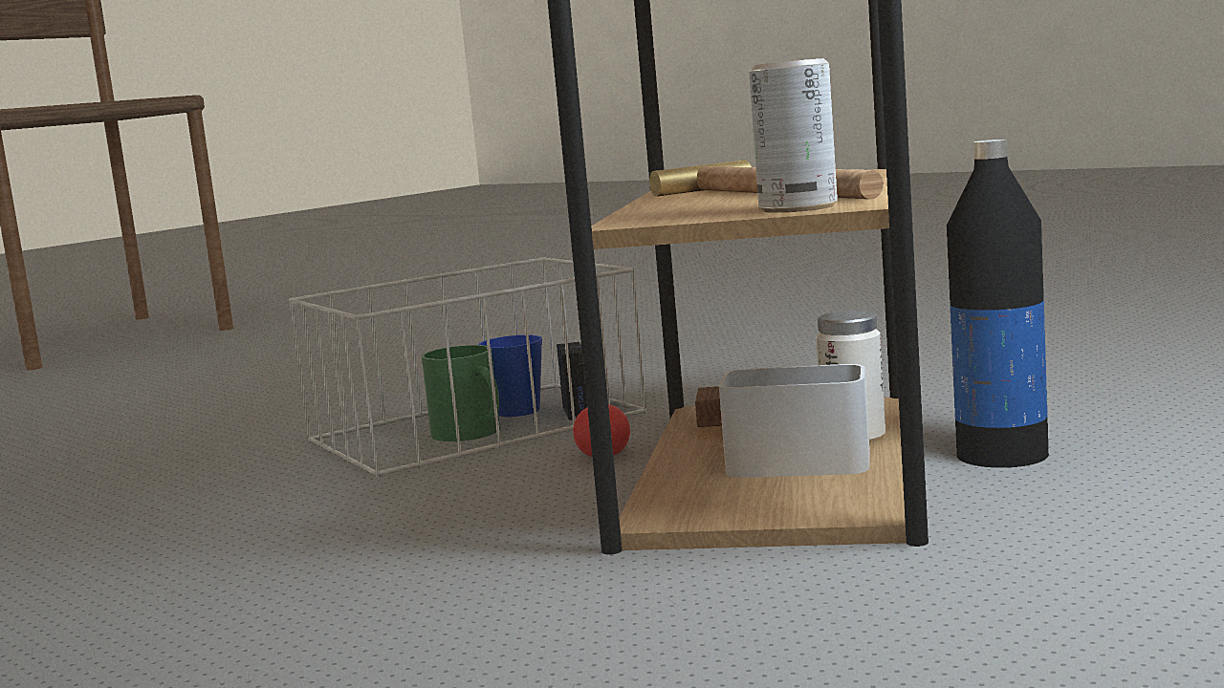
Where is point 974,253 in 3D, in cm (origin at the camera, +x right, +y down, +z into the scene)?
(34.2, -8.5, 124.3)

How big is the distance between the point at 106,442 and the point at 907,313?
1.141m

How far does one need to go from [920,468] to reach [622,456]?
43.7cm

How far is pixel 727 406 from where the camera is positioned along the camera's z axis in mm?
1261

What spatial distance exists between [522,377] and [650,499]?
0.463 meters

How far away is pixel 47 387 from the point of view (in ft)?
7.141

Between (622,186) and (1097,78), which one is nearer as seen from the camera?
(1097,78)

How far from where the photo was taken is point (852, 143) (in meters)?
5.056

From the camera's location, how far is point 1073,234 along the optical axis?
285.0 cm

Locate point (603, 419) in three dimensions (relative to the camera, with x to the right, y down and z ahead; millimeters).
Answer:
(-7, 64, 1114)

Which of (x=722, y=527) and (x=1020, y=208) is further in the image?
(x=1020, y=208)

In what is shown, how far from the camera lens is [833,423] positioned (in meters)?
1.240

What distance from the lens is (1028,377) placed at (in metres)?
1.258

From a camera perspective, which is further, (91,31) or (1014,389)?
(91,31)

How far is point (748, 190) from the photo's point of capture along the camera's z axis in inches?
51.29

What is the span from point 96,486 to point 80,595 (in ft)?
1.272

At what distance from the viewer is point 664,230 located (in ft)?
3.544
